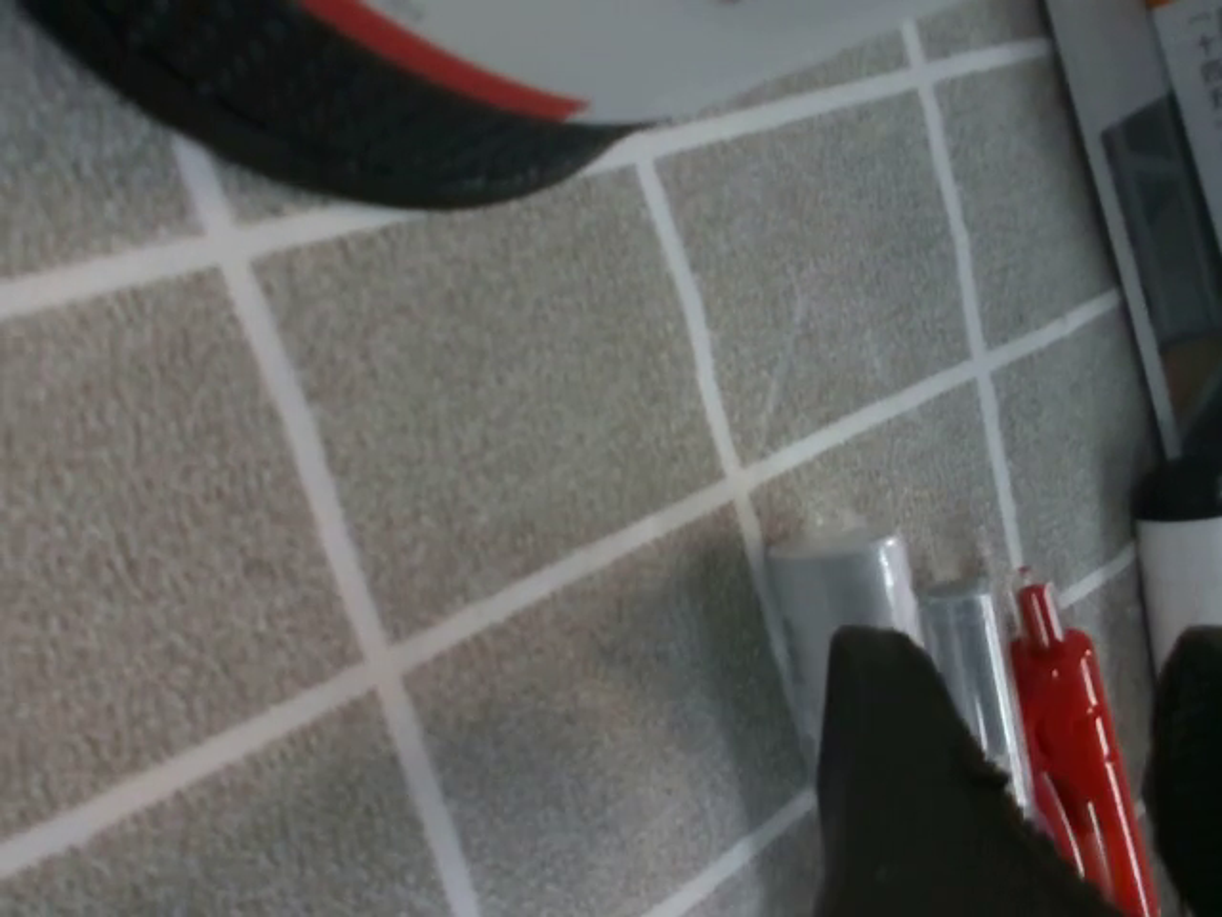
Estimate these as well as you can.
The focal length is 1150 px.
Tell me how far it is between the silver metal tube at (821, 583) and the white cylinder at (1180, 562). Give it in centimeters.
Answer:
approx 7.7 centimetres
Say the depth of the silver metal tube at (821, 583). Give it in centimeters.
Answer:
The silver metal tube at (821, 583) sits about 12.8 centimetres away.
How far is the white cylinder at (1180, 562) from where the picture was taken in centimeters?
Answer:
17.4 centimetres from the camera.
